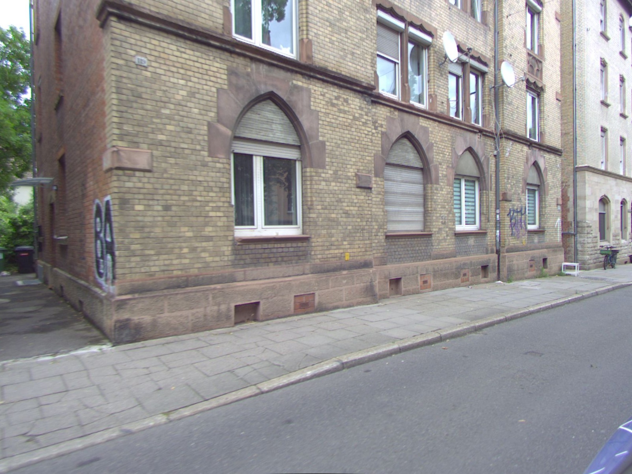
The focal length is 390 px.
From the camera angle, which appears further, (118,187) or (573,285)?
(573,285)

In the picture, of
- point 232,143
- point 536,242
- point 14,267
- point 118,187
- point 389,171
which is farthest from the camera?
point 14,267

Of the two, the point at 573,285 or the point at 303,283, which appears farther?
the point at 573,285

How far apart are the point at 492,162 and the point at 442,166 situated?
2.93m

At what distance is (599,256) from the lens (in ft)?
62.1

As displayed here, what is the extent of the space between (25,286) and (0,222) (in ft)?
29.0

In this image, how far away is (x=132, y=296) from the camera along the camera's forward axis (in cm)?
547

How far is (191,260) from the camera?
239 inches

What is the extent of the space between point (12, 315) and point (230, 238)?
4686 millimetres

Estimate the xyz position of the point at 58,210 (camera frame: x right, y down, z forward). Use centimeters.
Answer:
(-637, -63, 971)

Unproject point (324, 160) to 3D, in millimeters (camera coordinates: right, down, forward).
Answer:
(171, -1466, 7790)

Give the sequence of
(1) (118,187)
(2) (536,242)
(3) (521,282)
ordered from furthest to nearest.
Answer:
1. (2) (536,242)
2. (3) (521,282)
3. (1) (118,187)

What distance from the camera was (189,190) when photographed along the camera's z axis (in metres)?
6.06

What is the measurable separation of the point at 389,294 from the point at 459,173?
16.2 feet

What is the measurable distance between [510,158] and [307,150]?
28.2ft

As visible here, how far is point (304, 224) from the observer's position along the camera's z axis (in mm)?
7691

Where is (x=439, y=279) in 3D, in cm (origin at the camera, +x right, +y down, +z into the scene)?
(338, 110, 1073)

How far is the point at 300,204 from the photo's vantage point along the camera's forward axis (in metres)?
7.70

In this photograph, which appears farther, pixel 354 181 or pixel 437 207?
pixel 437 207

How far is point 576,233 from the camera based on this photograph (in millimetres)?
18520

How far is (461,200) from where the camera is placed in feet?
39.9

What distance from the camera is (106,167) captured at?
5.50 metres

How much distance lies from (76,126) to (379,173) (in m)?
6.38
